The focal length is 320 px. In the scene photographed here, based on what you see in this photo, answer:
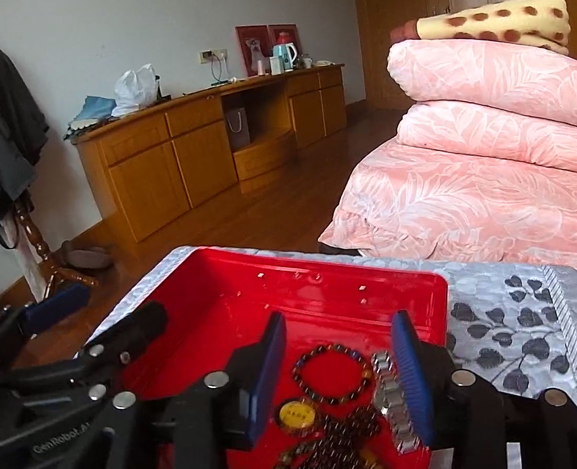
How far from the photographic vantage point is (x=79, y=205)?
62.59 inches

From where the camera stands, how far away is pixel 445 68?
0.648 metres

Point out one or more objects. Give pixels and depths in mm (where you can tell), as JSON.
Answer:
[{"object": "dark bead bracelet", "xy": [333, 373]}, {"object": "bumpy silver quilt", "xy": [520, 330], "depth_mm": 224}, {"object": "silver link band", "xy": [390, 402]}]

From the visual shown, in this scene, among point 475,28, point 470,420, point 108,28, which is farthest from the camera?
point 108,28

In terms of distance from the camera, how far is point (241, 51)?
7.399 ft

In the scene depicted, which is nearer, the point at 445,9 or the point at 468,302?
the point at 468,302

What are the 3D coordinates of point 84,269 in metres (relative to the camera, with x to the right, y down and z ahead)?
(-1.045, 0.172, 1.379)

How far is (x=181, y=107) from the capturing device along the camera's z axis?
5.032ft

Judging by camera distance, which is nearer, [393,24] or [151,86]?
[151,86]

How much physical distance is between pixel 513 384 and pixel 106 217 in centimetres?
192.0

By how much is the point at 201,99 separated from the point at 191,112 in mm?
95

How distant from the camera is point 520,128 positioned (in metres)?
0.600

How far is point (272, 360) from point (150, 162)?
1599 mm

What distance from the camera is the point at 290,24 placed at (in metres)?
2.573

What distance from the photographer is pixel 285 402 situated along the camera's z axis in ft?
0.735

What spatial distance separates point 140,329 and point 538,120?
867mm

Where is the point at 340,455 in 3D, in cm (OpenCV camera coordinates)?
(2.7, 13.8, 16.4)

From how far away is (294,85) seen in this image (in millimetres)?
2169
